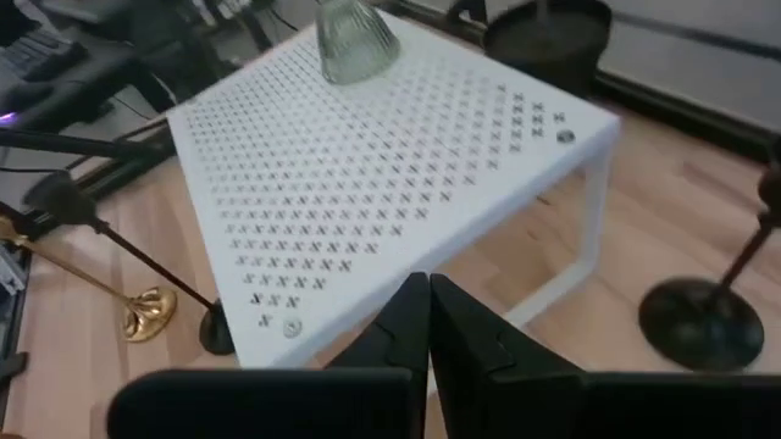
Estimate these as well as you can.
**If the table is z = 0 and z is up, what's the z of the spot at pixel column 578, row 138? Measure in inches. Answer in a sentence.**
Measured up from the table, the spot at pixel column 578, row 138 is at 6.1 inches.

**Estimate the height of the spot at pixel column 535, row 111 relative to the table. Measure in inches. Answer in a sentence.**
Measured up from the table, the spot at pixel column 535, row 111 is at 6.1 inches.

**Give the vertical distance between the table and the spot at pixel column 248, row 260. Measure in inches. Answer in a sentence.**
The spot at pixel column 248, row 260 is 6.2 inches above the table.

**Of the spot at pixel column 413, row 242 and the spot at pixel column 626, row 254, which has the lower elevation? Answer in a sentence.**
The one that's lower is the spot at pixel column 626, row 254.

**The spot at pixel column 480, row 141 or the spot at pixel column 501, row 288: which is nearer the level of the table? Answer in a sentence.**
The one that's lower is the spot at pixel column 501, row 288.

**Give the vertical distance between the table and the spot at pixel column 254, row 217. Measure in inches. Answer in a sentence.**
Relative to the table, the height of the spot at pixel column 254, row 217 is 6.1 inches.

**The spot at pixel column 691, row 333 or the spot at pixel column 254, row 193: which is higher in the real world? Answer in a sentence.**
The one that's higher is the spot at pixel column 254, row 193.

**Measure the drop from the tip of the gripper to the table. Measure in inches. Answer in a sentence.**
To bring its tips level with the table, the hand must descend 8.6 inches.

